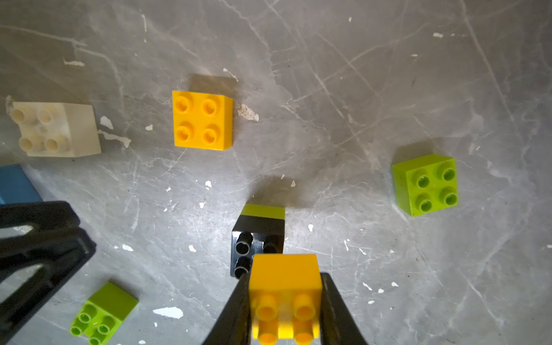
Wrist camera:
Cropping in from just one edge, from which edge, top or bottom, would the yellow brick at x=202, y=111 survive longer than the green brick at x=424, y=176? bottom
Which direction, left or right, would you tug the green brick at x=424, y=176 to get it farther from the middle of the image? right
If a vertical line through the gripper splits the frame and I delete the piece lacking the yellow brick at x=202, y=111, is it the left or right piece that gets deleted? right
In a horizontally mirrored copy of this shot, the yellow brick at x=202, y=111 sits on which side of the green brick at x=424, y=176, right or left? right
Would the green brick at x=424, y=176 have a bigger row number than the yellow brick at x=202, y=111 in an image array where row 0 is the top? yes
